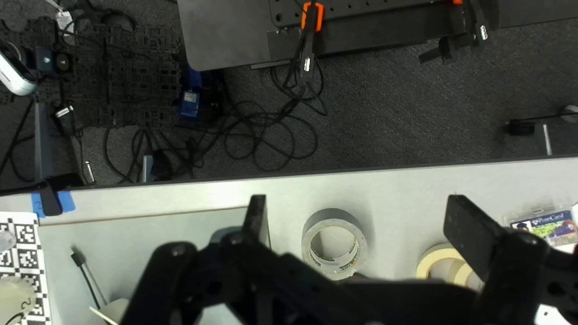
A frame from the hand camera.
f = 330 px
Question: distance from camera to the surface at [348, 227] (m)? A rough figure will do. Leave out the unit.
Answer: 0.51

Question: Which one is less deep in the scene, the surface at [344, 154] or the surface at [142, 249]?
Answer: surface at [142, 249]

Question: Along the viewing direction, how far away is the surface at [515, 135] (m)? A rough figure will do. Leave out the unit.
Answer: 1.25

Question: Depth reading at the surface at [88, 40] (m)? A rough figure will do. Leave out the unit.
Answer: 0.66

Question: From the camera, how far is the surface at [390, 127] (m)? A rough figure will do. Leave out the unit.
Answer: 1.30

